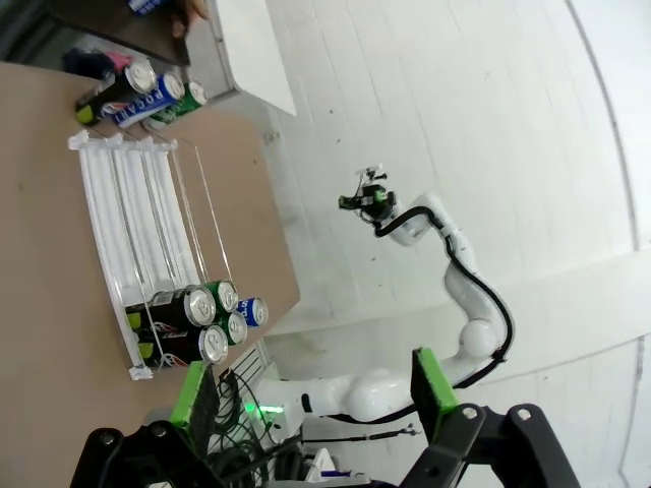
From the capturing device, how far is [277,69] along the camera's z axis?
4.777 feet

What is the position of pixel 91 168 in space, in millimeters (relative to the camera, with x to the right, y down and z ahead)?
(-355, -121, 473)

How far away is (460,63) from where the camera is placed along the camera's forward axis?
1746mm

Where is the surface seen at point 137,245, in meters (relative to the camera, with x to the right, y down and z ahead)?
(-0.302, -0.004, 0.545)

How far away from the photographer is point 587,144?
1.606m

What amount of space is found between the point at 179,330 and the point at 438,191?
1.677m

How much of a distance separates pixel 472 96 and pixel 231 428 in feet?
6.162

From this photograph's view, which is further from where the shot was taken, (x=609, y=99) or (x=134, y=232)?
(x=609, y=99)

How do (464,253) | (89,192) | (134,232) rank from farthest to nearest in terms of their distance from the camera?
(464,253) → (134,232) → (89,192)

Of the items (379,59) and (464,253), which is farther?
(379,59)

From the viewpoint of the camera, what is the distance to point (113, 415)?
42.7cm

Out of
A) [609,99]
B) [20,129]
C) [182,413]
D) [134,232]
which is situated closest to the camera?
[182,413]

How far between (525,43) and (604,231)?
1144mm

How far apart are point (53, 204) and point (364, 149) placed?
172.2cm

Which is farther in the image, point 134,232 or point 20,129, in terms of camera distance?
point 134,232

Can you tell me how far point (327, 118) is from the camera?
77.99 inches

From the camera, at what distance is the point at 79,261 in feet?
1.441

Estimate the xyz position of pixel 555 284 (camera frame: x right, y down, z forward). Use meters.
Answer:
(1.261, 0.198, 1.729)

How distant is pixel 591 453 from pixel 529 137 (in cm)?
221.4

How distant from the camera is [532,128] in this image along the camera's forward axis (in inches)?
66.44

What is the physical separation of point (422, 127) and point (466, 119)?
245mm

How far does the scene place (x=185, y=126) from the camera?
2.437 ft

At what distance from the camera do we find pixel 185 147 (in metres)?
0.731
